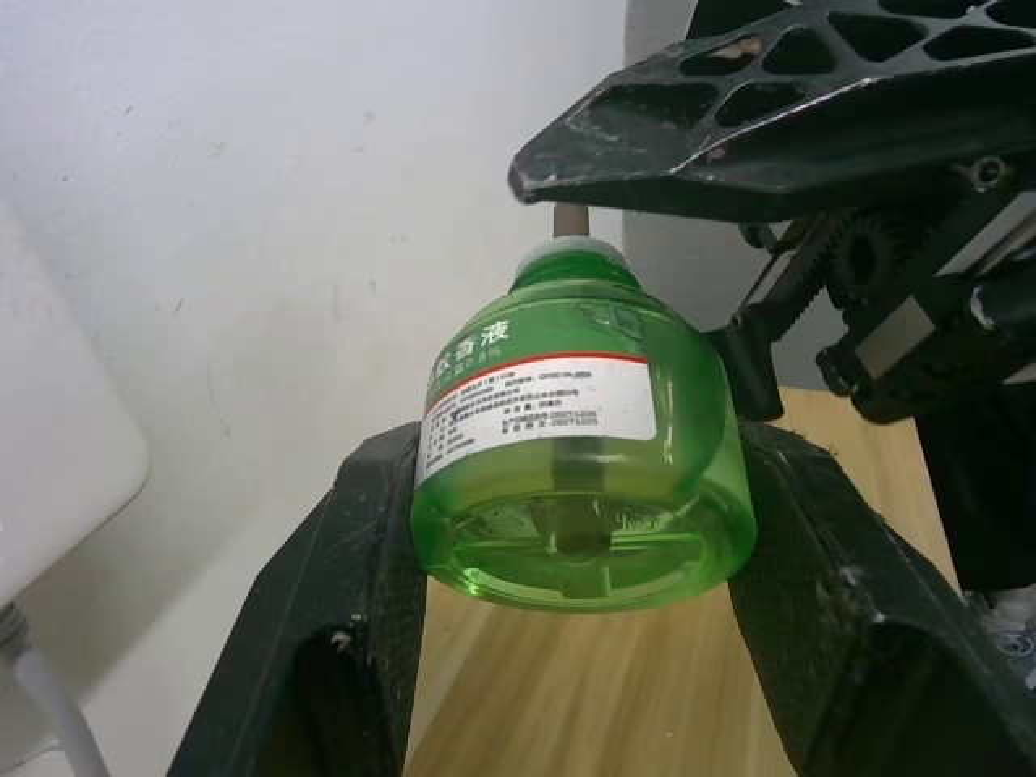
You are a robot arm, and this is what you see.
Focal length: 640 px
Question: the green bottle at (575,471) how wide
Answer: Around 39 millimetres

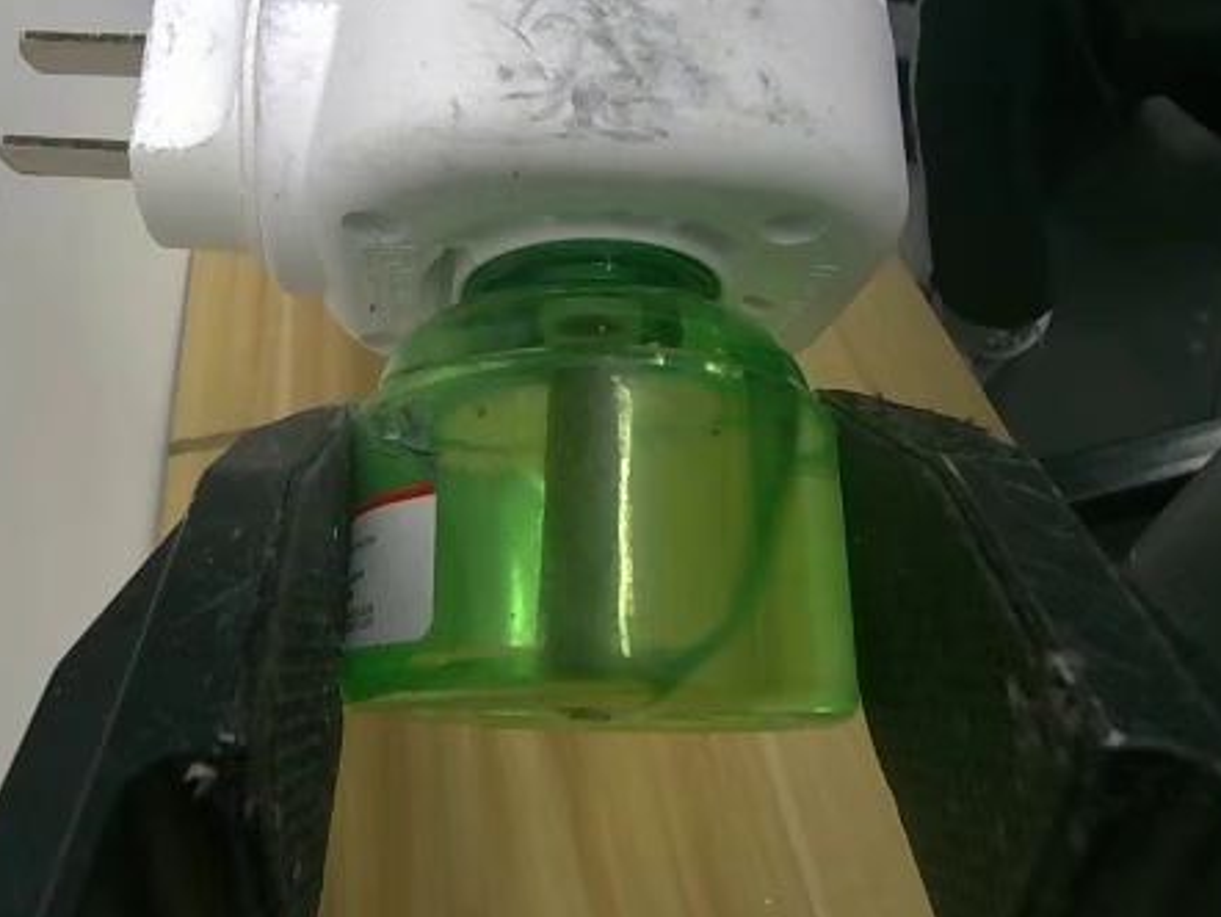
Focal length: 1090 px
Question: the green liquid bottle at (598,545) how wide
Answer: Around 37 millimetres

